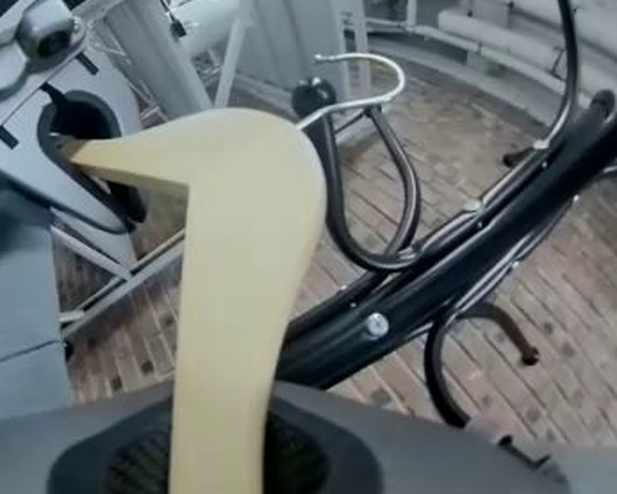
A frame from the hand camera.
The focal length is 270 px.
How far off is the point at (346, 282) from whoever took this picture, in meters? 0.711 m.
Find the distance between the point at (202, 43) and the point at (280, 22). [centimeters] 34.4 cm.
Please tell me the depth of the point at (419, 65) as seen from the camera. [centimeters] 118.5 cm.
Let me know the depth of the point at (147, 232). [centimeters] 86.8 cm.
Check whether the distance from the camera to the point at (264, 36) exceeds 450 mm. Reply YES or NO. YES.
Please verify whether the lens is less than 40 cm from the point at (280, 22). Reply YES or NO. NO.
